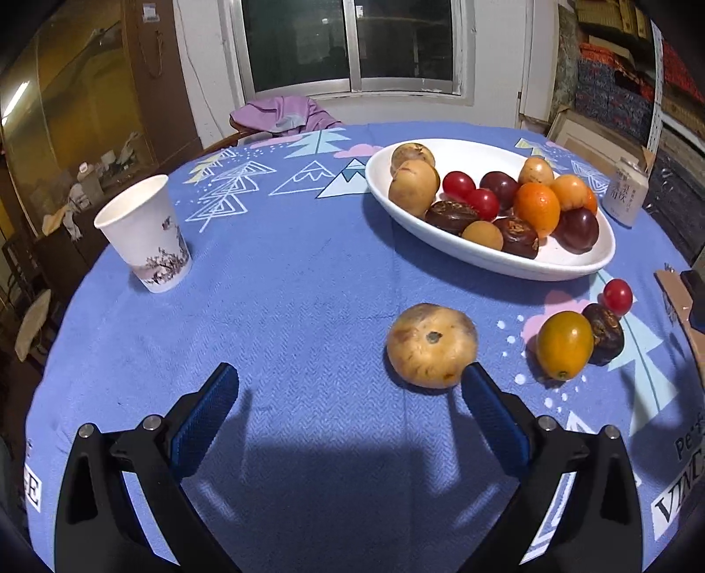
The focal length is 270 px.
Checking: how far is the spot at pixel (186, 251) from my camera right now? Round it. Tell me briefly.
8 inches.
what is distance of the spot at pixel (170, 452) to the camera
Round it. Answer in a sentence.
That's 2 inches.
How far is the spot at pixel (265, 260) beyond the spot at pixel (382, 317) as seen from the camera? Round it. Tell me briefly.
2 inches more distance.
